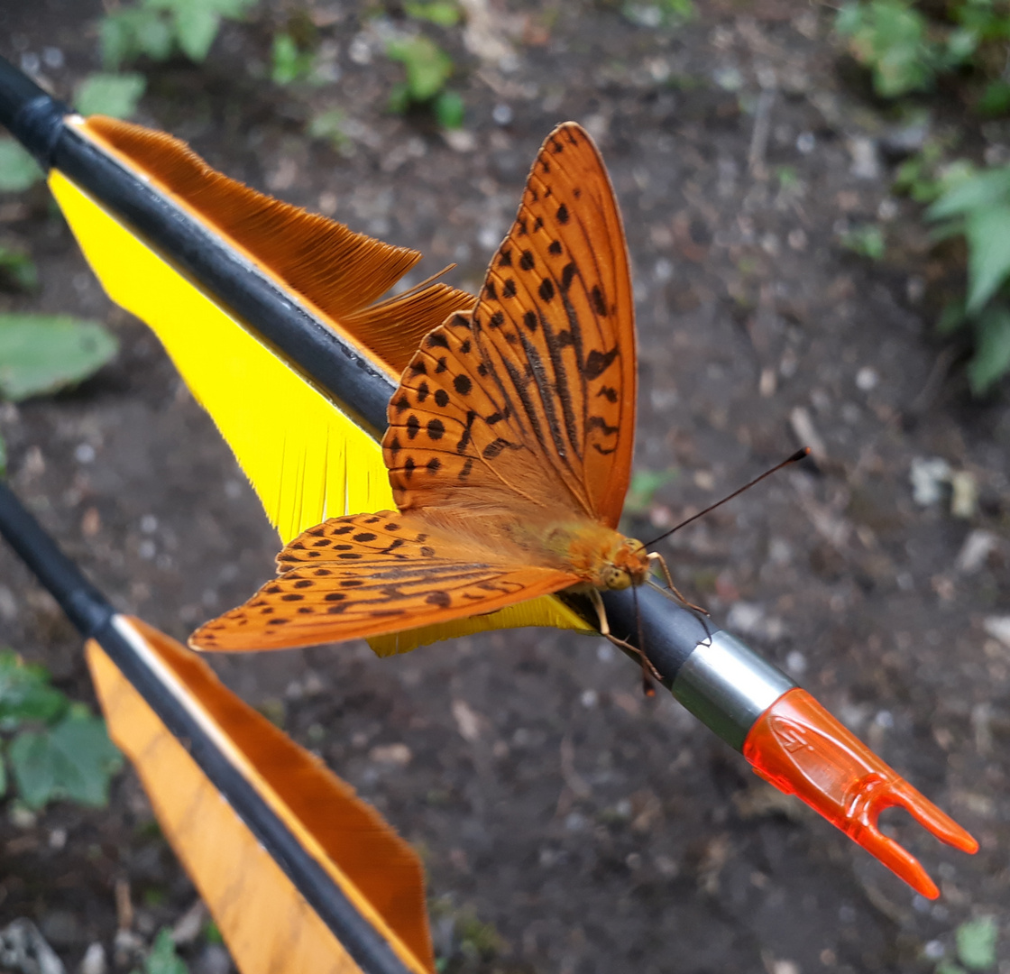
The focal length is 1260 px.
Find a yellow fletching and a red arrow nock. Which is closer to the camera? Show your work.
Yellow fletching: pixel (262, 404), depth ≈ 13.1 cm
Red arrow nock: pixel (844, 782), depth ≈ 9.8 cm
Compare the depths: 9.8 < 13.1
Answer: red arrow nock
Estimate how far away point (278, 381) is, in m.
0.13
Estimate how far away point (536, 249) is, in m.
0.12
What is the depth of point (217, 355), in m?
0.13
